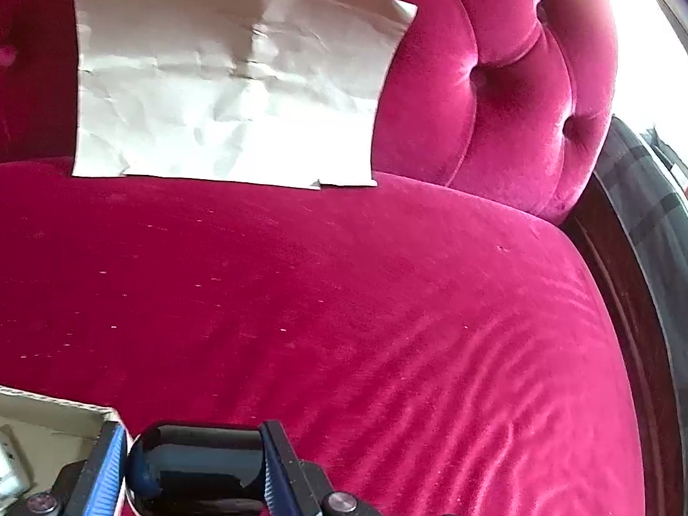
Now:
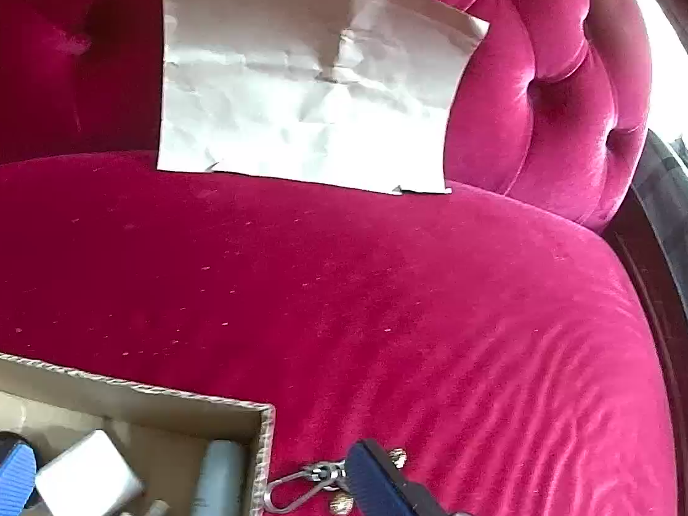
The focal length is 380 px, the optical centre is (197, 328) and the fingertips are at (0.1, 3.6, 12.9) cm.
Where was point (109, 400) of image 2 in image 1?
out of view
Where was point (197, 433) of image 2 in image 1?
[74, 432]
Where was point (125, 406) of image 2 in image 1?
[10, 407]
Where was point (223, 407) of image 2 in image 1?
[71, 410]
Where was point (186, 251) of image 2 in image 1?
[86, 256]
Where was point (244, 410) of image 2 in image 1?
[88, 413]
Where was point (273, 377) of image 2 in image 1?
[155, 380]
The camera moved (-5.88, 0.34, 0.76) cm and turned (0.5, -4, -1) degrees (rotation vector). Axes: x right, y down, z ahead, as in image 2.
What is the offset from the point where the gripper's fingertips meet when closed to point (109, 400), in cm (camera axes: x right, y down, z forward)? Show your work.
Same point in image 1: out of view, so can't triangulate
Depth: about 19.1 cm
Right of the camera: about -4.6 cm
Down from the camera: about 3.7 cm
Offset = (right, down, depth) - fingertips = (-4.6, 3.7, 19.1) - (0.1, 3.6, 12.9) = (-4.7, 0.1, 6.2) cm
Between the fingers? no
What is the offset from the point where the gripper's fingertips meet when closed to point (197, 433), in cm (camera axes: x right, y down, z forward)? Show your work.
Same point in image 1: (74, 432)
Lens distortion: too large to triangulate
Depth: about 21.1 cm
Right of the camera: about 0.0 cm
Down from the camera: about 6.0 cm
Offset = (right, down, depth) - fingertips = (0.0, 6.0, 21.1) - (0.1, 3.6, 12.9) = (-0.1, 2.4, 8.2) cm
Between the fingers? no
